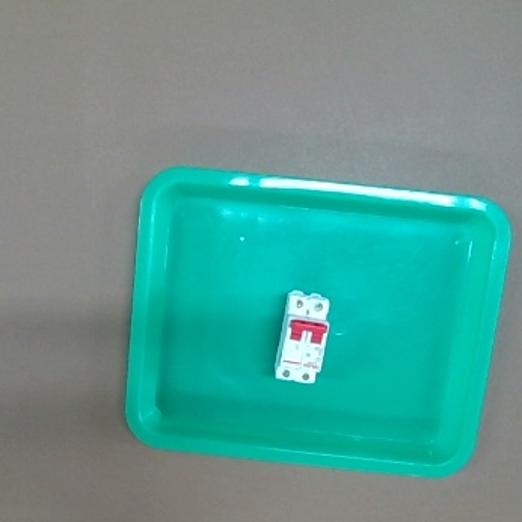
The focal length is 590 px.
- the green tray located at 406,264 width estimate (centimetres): 32.9
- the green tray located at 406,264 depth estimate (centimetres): 54.7
